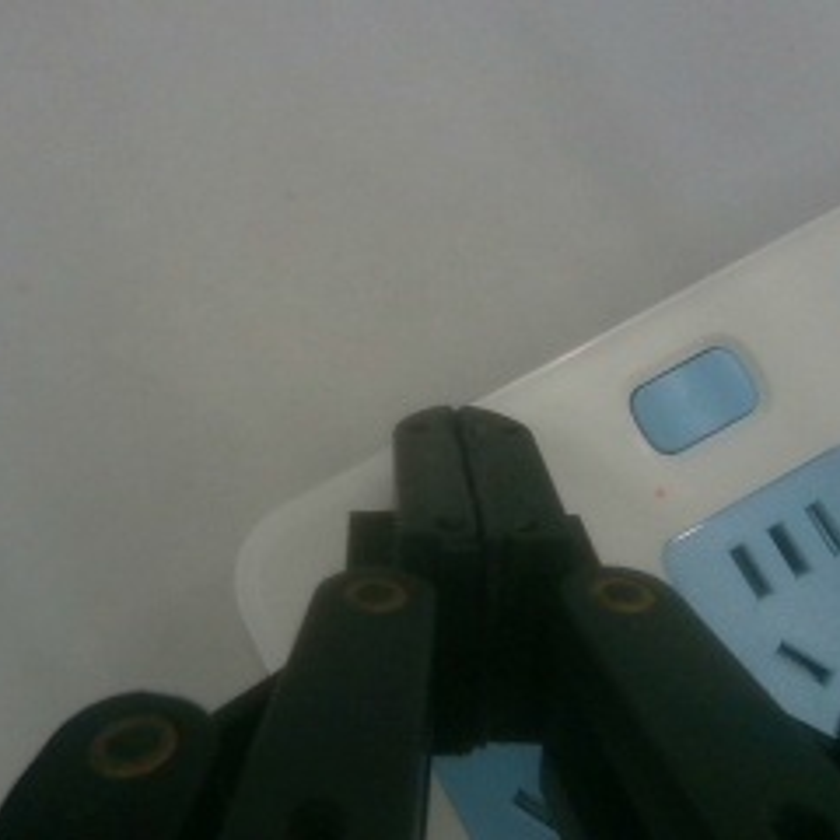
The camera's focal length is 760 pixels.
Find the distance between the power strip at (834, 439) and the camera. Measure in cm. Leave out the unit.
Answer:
11.0
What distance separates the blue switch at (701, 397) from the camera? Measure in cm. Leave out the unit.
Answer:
11.2
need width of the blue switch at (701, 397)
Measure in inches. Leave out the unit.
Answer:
0.4
